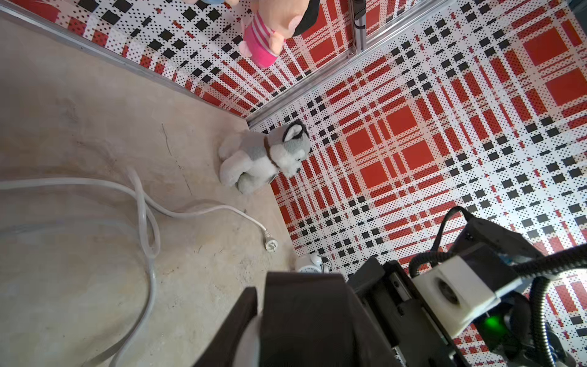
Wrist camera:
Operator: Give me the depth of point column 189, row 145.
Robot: roughly 456 mm
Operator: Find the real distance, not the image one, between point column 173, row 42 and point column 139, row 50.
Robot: roughly 69 mm
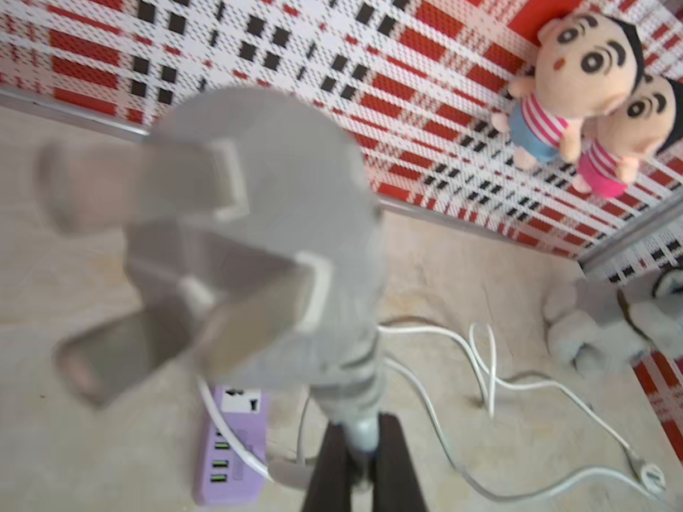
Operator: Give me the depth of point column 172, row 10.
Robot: roughly 406 mm
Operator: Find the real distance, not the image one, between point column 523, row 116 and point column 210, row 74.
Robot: roughly 417 mm
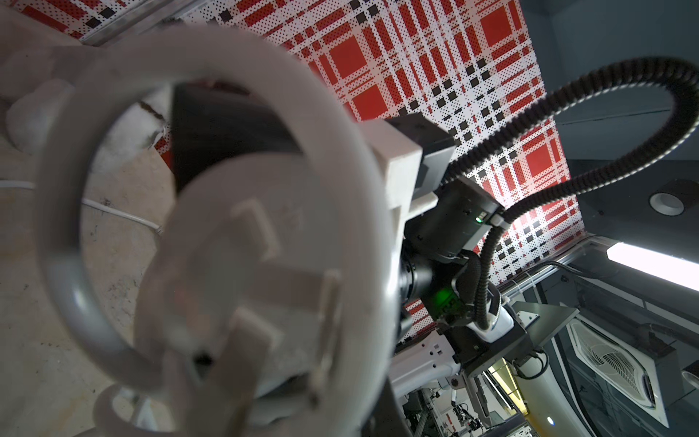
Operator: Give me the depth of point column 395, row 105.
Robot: roughly 638 mm
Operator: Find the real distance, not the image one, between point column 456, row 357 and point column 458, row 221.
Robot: roughly 335 mm
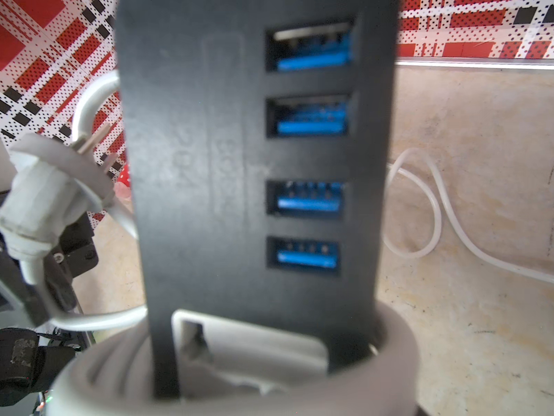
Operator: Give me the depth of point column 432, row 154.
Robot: roughly 351 mm
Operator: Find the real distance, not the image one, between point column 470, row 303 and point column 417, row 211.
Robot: roughly 109 mm
